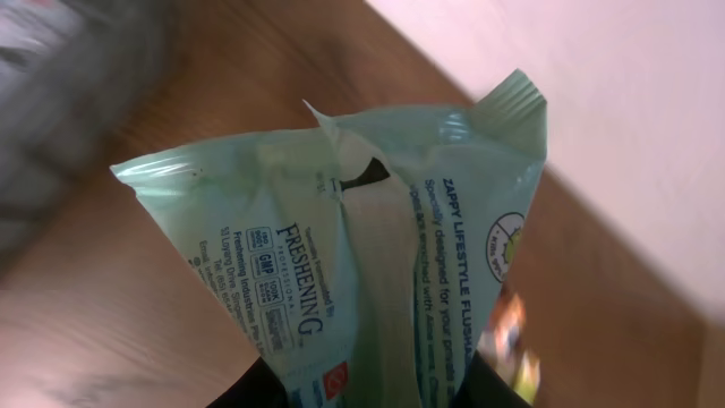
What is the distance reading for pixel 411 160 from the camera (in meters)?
0.08

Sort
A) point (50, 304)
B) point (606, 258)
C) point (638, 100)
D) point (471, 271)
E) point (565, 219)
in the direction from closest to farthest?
point (471, 271) < point (50, 304) < point (638, 100) < point (565, 219) < point (606, 258)

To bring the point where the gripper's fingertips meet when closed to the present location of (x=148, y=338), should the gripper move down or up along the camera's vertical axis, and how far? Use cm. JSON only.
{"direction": "down", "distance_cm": 9.9}

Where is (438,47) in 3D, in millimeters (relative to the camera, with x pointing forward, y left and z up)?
(552, -110, 237)

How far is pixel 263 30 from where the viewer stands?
1.487 ft

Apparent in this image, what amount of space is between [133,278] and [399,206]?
379 mm

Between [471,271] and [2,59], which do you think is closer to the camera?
[471,271]

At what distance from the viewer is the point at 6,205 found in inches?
12.05

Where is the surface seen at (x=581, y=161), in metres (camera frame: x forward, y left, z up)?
(0.642, -0.379, 0.076)

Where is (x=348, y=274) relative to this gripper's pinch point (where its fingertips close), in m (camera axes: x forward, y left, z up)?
(-0.022, 0.002, 0.020)

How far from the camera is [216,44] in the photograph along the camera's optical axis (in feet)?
1.40

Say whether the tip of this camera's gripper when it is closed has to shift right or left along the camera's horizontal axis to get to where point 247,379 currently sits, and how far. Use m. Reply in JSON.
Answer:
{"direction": "left", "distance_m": 0.019}

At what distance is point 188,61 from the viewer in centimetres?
41.0

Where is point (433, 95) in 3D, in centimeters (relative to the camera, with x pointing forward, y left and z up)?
(56.5, -10.4, 16.7)

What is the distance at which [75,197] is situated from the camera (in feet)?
1.14

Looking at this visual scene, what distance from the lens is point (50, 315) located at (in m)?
0.33

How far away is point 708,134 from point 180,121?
669mm

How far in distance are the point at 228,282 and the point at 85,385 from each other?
38.5cm

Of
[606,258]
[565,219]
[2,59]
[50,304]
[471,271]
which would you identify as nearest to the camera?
[471,271]

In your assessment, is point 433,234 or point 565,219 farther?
point 565,219

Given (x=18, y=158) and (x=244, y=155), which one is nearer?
(x=244, y=155)

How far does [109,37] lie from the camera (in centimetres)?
35.3

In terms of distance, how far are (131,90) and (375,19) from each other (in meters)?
0.33

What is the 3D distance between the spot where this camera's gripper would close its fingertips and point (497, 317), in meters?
0.50

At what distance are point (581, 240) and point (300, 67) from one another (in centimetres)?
59.0

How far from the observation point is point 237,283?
6.9 centimetres

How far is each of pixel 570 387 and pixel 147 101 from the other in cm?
76.2
